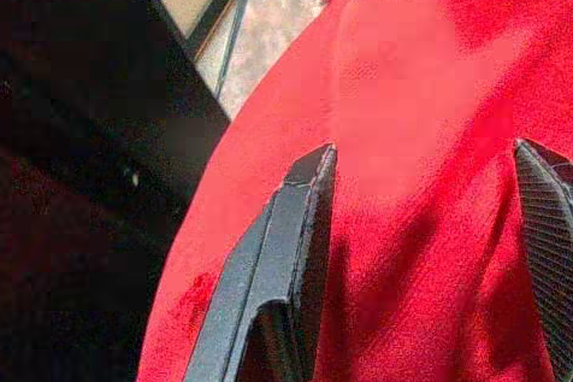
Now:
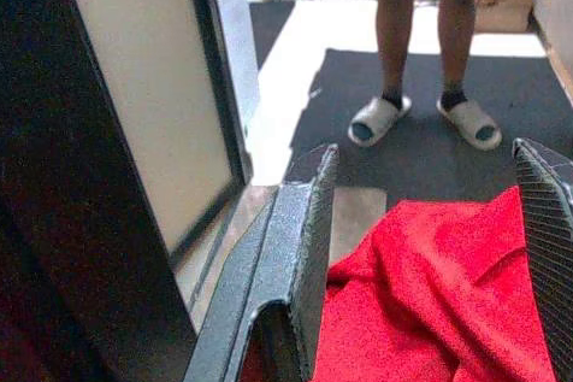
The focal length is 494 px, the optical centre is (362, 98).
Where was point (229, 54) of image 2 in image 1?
out of view
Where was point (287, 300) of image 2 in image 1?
on the gripper
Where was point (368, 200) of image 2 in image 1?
out of view
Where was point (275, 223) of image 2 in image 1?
on the gripper
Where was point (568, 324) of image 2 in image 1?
on the gripper
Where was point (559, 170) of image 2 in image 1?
on the gripper
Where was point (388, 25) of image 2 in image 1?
out of view
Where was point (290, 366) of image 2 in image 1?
on the gripper
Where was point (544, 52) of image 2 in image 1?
out of view
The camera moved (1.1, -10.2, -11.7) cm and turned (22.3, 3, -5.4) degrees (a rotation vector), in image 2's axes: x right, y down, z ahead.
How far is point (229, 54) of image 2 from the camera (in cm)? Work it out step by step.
In image 1: out of view, so can't triangulate
Depth by eye: about 106.5 cm
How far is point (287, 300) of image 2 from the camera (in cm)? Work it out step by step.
In image 1: it moves with the camera, so can't triangulate
Depth by eye: about 6.8 cm
